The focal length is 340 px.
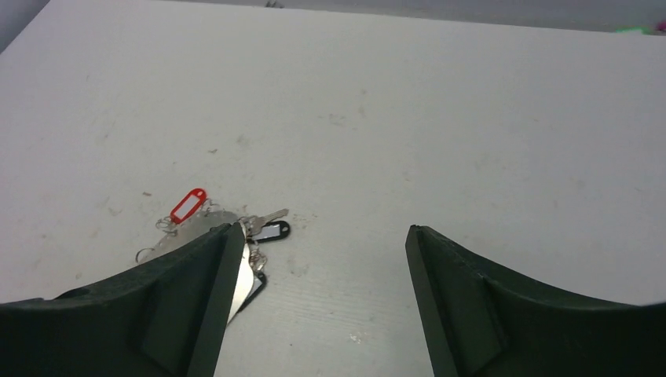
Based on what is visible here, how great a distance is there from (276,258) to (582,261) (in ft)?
0.97

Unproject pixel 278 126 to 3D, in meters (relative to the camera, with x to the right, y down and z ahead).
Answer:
(-0.066, -0.078, 0.435)

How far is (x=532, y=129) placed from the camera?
39.6 cm

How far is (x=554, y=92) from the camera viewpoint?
0.42m

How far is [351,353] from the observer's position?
304mm

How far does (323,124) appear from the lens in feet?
1.41

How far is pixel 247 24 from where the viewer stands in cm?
54.0

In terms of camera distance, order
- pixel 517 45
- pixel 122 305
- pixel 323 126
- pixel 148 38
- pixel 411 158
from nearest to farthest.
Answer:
pixel 122 305 < pixel 411 158 < pixel 323 126 < pixel 517 45 < pixel 148 38

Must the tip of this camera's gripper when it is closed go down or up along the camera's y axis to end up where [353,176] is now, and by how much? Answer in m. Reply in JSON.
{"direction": "up", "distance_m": 0.032}

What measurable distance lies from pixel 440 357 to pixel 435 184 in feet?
0.93

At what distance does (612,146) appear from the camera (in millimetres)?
375

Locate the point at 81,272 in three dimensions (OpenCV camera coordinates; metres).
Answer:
(-0.271, 0.092, 0.366)

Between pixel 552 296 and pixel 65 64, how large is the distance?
0.70 m

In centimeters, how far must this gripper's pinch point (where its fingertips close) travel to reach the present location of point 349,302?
19.9

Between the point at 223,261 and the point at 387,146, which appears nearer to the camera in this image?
the point at 223,261

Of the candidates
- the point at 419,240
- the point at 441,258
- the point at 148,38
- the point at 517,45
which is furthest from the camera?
the point at 148,38

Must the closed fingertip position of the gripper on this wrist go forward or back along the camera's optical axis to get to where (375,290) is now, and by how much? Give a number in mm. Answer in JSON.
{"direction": "forward", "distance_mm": 178}

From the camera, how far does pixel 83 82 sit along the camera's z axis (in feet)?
1.68

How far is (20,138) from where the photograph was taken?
0.47m

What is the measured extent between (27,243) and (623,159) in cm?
67.7

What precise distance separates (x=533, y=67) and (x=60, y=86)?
0.68m

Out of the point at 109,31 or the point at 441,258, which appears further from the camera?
the point at 109,31

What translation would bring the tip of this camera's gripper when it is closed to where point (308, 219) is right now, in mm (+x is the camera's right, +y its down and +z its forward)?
(-21, 16, 221)

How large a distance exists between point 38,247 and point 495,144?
540 millimetres

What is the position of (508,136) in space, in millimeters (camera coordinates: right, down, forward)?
(207, -60, 394)

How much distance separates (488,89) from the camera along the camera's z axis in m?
0.43

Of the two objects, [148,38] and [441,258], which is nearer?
[441,258]
